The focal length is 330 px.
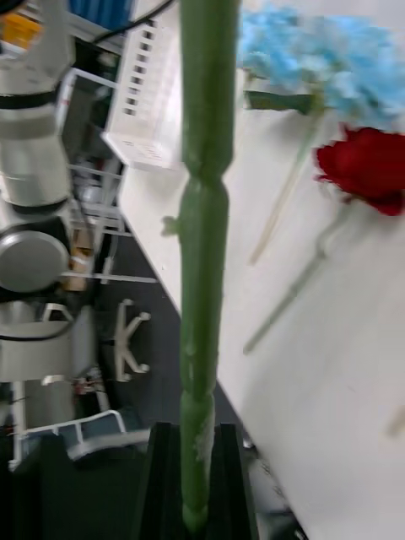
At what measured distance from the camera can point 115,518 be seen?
0.291m

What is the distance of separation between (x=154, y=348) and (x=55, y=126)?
219.3 centimetres

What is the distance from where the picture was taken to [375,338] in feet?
1.118

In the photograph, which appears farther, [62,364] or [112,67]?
[112,67]

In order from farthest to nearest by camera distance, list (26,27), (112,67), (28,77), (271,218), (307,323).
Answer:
(112,67) > (26,27) > (271,218) > (307,323) > (28,77)

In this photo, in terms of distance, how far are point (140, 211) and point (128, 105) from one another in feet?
0.876

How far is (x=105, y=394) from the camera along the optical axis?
290.1 cm

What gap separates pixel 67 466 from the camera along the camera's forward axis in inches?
11.99

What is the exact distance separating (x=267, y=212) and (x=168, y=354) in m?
1.889

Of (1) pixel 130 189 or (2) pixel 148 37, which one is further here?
(1) pixel 130 189

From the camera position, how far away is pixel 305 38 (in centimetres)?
35.2

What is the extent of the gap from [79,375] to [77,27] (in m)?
2.611

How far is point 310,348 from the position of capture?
1.345ft

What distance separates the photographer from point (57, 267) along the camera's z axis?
0.369 metres

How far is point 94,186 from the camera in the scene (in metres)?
3.033

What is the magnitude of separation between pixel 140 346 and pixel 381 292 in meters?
2.444

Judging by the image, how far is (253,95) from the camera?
0.444m

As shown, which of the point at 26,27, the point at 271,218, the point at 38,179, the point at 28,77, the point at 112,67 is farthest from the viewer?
the point at 112,67

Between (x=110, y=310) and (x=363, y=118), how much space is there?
10.476 feet

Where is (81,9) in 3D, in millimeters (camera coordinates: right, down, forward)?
(-850, -1909, 2393)

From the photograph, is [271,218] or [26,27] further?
[26,27]

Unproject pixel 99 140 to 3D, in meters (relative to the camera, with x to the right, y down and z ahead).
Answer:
(-0.888, -1.186, 2.997)

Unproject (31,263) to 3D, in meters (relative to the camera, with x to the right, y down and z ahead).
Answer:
(-0.177, -0.008, 0.352)
